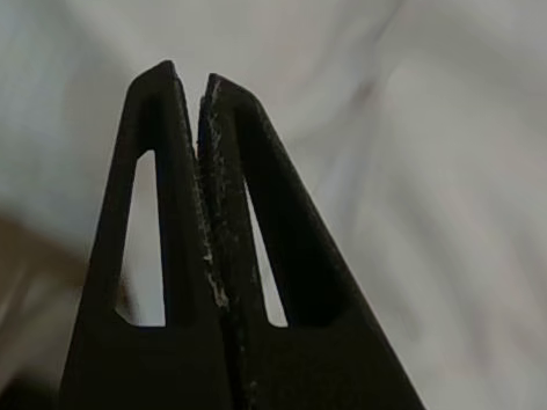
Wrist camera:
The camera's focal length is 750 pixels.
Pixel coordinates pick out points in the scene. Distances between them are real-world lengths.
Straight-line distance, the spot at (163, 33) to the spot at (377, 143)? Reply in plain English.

Measured in 3D, the distance from the spot at (163, 33) to the spot at (377, 143) is 0.125 m.

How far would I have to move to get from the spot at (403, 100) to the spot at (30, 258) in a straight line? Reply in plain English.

In the real scene, the spot at (403, 100) and the spot at (30, 258) are separated by 0.842 m, point to point.

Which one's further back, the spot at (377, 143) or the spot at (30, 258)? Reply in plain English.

Seen from the camera, of the spot at (377, 143) and the spot at (30, 258) the further one is the spot at (30, 258).

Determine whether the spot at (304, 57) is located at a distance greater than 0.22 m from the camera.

Yes

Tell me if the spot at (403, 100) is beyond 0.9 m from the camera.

No

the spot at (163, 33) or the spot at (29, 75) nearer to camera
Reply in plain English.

Of the two, the spot at (163, 33) and the spot at (29, 75), the one nearest the camera is the spot at (163, 33).

